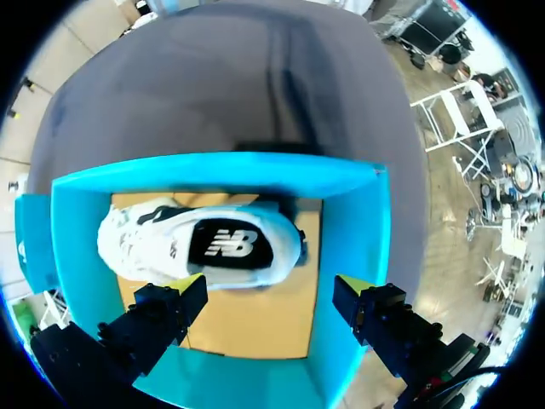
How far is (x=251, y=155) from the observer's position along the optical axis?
105 millimetres

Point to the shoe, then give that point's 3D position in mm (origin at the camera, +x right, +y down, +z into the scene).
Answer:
[154, 243], at (-102, 30, 132)

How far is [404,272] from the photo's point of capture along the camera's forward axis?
25.3cm

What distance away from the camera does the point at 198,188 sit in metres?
0.201

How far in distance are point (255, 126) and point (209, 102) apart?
0.300ft

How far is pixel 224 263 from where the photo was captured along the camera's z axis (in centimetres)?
17.8

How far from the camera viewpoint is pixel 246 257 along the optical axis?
18.6 cm

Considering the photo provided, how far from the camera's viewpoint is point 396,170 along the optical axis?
0.256m

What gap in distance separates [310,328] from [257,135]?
309 millimetres

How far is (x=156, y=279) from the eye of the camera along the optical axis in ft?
0.437

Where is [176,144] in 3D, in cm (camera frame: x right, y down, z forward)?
(-14.8, -10.0, 24.2)

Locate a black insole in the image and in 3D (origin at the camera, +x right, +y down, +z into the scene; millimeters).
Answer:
[231,245], at (-43, 40, 190)

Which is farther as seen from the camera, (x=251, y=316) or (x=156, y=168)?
(x=251, y=316)

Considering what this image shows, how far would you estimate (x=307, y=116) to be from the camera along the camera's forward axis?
0.251 metres

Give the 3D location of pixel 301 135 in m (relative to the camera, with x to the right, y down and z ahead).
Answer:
(0.046, -0.108, 0.249)

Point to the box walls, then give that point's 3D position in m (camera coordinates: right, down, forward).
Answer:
(214, 170), at (-0.041, -0.027, 0.123)

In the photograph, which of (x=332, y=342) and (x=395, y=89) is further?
(x=395, y=89)

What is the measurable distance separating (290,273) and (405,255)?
0.717 ft

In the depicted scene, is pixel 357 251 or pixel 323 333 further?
pixel 323 333

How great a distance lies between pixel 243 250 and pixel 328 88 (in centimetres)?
29.6
